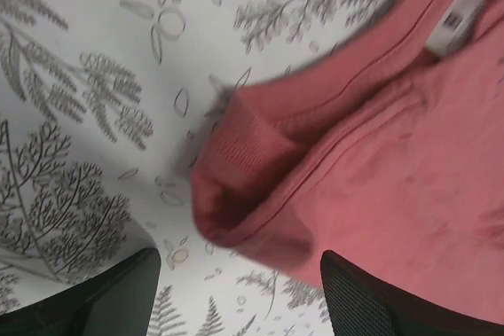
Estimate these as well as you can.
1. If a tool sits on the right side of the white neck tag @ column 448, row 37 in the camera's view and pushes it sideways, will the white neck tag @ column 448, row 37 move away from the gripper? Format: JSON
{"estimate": "no"}
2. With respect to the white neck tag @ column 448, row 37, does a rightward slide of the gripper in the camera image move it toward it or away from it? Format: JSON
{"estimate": "toward it"}
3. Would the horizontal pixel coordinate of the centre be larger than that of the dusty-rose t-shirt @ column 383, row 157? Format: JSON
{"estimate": "no"}
